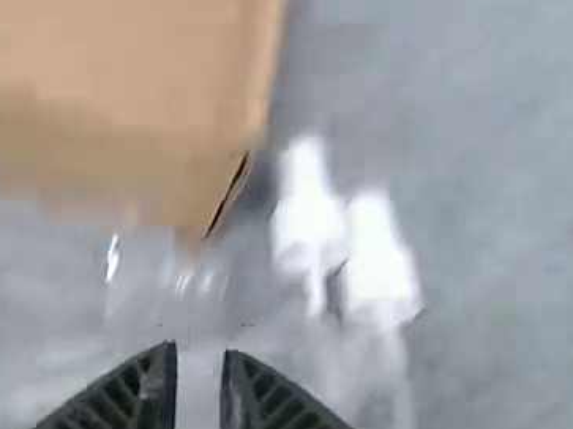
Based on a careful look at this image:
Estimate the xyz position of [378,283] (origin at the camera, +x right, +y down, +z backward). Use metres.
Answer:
(0.029, 0.022, -0.226)

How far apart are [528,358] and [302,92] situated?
0.387ft

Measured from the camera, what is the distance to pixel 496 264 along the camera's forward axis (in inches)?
9.60

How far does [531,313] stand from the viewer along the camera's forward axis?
239mm

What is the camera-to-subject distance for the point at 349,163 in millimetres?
247

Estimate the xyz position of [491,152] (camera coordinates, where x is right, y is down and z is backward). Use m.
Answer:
(0.075, -0.023, -0.267)

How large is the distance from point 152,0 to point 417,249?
130mm

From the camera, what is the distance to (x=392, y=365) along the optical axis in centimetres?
21.6

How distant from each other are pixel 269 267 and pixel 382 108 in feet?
0.264

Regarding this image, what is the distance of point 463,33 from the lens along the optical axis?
29.4 cm

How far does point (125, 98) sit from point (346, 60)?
84mm

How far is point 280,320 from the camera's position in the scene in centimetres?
21.3

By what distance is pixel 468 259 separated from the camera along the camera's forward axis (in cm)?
24.2

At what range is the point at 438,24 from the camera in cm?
29.2

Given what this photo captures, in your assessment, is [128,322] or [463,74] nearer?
[128,322]

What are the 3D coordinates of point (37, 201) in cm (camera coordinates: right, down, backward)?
(-7.4, -0.4, -21.0)

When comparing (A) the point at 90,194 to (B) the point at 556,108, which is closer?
(A) the point at 90,194

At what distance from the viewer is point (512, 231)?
252mm

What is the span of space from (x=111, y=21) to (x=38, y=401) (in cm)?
13.5

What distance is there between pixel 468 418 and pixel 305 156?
98 mm
